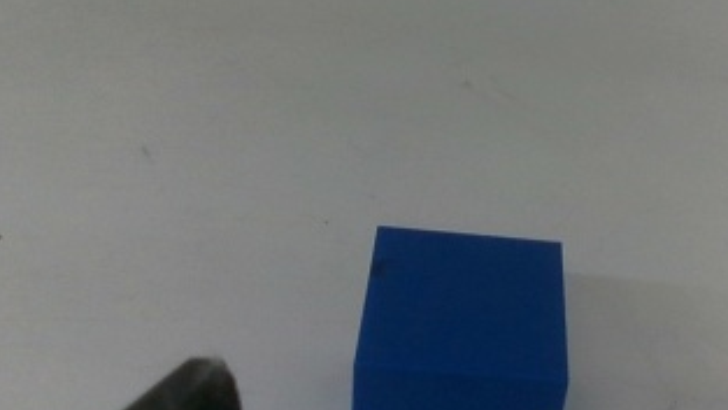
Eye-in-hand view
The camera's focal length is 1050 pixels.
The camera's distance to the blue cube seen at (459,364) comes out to 24 cm.
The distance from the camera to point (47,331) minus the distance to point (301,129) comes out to -9 cm.
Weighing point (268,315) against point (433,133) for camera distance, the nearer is point (268,315).
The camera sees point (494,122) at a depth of 42 cm.
